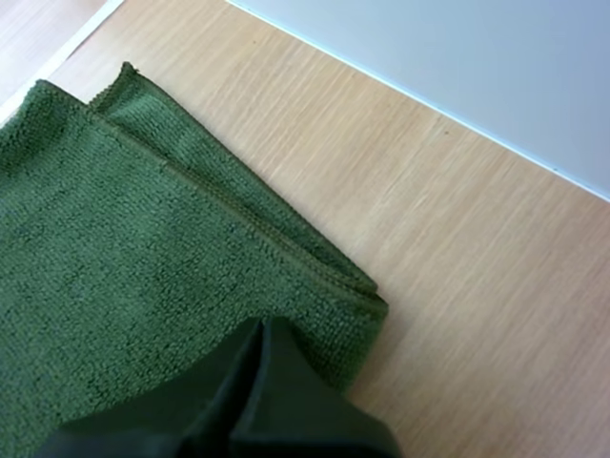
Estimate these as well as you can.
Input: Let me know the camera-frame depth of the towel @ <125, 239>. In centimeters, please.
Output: Somewhere near 14.7 centimeters.
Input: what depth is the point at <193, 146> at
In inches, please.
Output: 6.2 inches, roughly.
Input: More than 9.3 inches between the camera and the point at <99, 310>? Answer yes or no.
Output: no
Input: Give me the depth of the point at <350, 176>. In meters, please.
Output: Close to 0.147 meters.
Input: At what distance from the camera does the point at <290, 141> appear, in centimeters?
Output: Depth: 16.0 centimeters.
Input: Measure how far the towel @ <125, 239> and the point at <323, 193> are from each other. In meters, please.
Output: Just about 0.082 meters.
